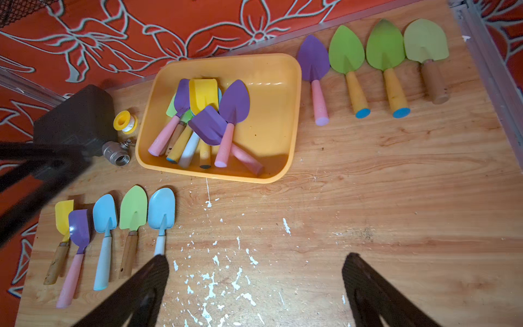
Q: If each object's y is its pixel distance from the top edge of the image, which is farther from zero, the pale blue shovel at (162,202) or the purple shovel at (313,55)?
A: The pale blue shovel
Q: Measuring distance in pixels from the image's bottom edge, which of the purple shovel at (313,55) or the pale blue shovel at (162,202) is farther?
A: The purple shovel
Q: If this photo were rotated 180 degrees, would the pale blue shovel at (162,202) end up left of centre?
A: No
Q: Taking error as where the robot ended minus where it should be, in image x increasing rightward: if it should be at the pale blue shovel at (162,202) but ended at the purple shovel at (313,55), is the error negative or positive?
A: Positive
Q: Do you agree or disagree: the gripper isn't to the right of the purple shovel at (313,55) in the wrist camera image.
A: Agree
